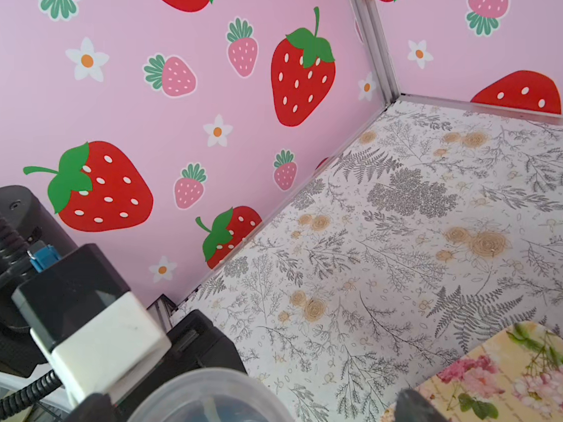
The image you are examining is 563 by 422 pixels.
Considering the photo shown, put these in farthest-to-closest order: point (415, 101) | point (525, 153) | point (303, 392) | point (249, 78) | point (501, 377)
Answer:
point (415, 101) → point (249, 78) → point (525, 153) → point (303, 392) → point (501, 377)

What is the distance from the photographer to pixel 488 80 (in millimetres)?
680

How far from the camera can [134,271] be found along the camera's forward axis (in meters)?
0.709

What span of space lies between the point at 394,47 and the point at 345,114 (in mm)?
166

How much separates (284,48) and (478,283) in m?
0.540

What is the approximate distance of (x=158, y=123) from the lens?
0.636m

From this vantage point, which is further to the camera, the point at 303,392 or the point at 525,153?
the point at 525,153

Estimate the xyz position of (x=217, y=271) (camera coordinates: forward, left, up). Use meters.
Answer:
(0.743, 0.146, -0.127)

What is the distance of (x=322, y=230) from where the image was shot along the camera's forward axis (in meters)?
0.676

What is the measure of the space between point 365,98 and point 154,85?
1.706 feet

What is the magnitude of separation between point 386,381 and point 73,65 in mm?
650

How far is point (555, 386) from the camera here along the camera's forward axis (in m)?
0.371

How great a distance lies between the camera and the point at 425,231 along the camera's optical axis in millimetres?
569

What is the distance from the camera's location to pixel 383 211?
2.090 feet

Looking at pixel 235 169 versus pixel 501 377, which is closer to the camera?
pixel 501 377

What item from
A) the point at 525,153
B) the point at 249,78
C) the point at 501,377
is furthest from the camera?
the point at 249,78

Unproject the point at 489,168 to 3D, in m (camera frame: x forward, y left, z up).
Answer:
(0.595, -0.338, 0.065)

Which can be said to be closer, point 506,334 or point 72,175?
point 506,334

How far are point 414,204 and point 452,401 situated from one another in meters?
0.306

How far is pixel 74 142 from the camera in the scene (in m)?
0.570

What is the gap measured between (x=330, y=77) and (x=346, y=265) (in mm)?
429

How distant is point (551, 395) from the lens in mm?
366

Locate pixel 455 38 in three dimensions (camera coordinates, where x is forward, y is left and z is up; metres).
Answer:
(0.676, -0.321, 0.300)
